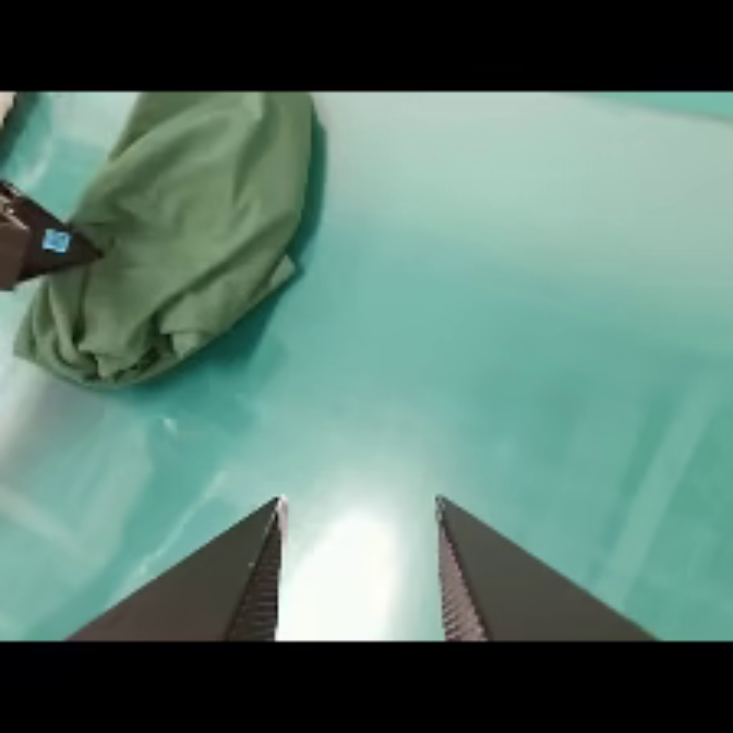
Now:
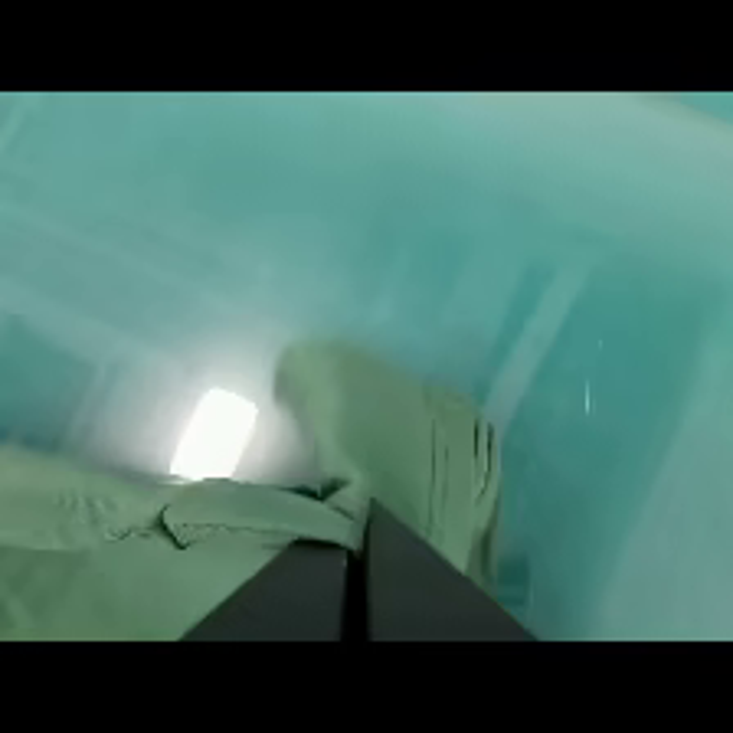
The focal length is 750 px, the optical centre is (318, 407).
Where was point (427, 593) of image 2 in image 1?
on the gripper
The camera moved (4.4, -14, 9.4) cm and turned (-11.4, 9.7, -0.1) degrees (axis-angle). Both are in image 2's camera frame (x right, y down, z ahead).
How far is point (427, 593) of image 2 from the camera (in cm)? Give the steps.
In image 1: it moves with the camera, so can't triangulate
Estimated depth: about 11.7 cm
